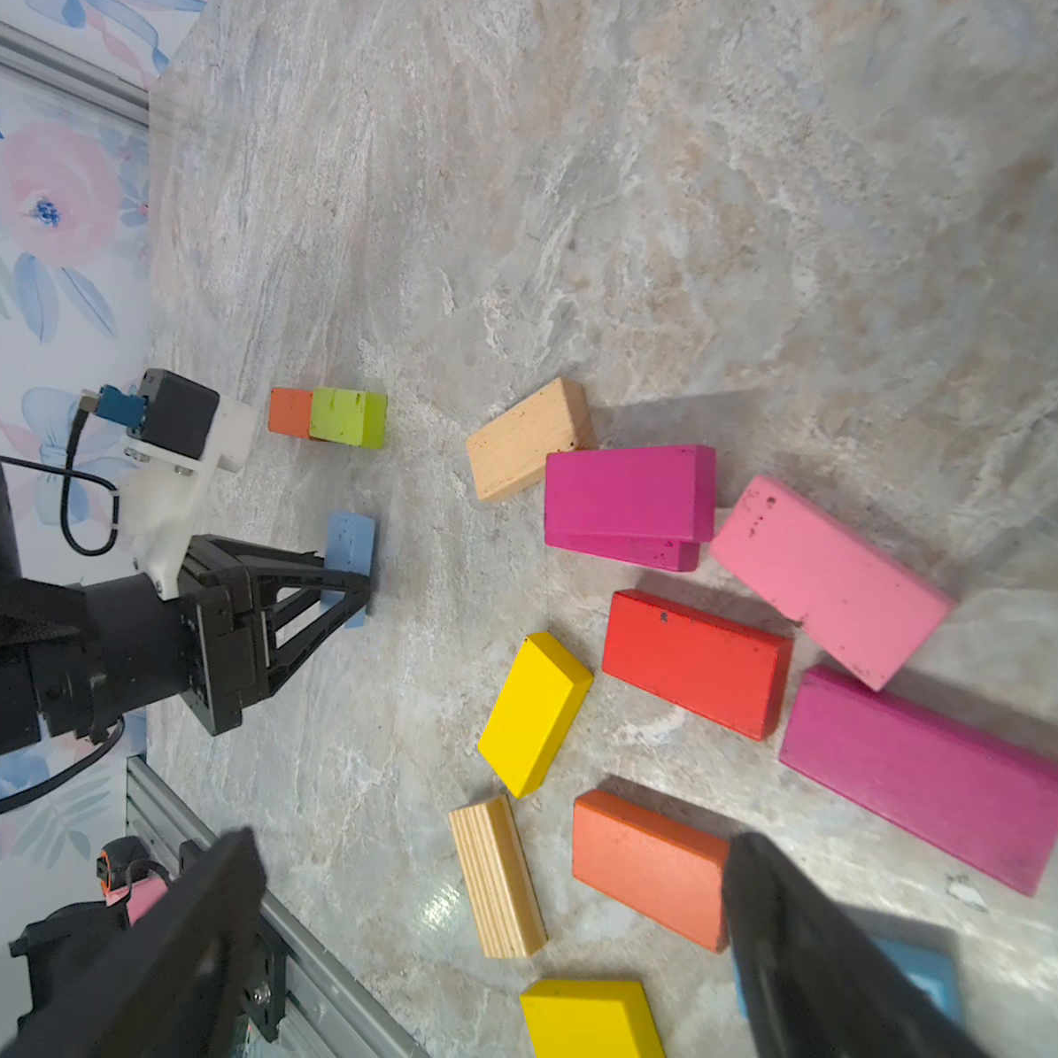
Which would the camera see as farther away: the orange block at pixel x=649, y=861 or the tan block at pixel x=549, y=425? tan block
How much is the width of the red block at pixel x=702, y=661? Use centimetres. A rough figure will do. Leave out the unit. 3
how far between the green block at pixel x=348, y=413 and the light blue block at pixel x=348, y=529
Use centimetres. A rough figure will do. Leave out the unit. 6
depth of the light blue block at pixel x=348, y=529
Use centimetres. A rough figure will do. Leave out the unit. 36
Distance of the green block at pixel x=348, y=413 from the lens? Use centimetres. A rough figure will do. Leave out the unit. 35
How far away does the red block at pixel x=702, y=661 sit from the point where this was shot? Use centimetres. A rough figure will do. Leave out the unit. 20
